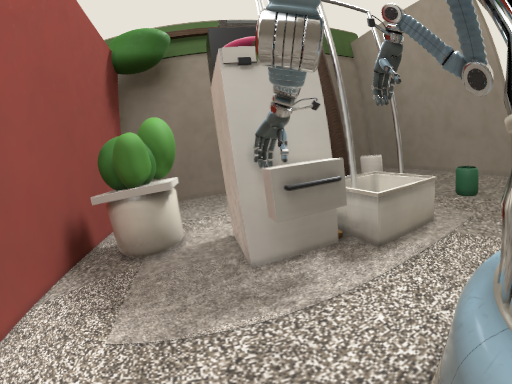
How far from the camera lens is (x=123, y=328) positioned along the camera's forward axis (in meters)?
0.494

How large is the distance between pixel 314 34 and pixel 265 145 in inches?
20.18

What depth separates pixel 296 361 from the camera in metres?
0.372

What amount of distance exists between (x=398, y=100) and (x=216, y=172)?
2.829 metres

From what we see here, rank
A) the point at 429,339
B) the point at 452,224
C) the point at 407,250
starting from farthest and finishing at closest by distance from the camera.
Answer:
the point at 452,224
the point at 407,250
the point at 429,339

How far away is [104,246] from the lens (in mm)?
1283

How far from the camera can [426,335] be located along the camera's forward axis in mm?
323

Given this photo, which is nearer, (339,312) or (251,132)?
(339,312)

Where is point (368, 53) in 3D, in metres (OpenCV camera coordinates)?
(1.846, -2.273, 2.851)

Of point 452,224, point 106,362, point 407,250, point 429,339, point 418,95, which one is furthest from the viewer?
point 418,95

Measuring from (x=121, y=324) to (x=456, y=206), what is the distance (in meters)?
1.744

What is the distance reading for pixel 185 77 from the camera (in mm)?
2638

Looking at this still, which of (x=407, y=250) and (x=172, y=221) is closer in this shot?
(x=407, y=250)

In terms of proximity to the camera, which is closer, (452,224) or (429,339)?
(429,339)

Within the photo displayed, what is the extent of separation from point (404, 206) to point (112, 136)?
248.4 centimetres

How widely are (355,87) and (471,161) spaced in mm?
2293

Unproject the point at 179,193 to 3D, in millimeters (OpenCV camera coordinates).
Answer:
(-1003, 20, 2815)

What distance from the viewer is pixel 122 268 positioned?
3.044 feet

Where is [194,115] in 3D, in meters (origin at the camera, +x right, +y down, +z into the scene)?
(-0.807, -1.004, 2.741)

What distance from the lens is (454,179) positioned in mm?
1625

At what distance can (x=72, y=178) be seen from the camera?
43.85 inches

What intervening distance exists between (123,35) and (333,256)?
9.538 ft

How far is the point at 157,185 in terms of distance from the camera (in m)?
1.001
